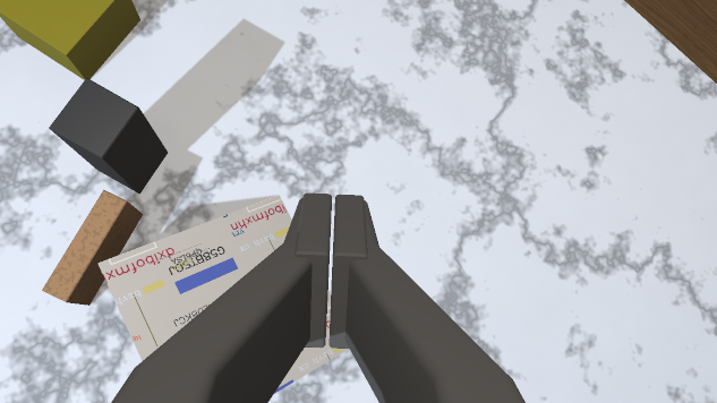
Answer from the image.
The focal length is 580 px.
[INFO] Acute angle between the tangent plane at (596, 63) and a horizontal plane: 0°
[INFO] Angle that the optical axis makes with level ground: 76°
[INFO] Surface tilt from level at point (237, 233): 22°
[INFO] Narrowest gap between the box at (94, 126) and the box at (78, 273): 0.014 meters
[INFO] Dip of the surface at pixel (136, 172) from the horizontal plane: 90°
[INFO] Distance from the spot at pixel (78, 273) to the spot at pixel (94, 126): 0.108 meters
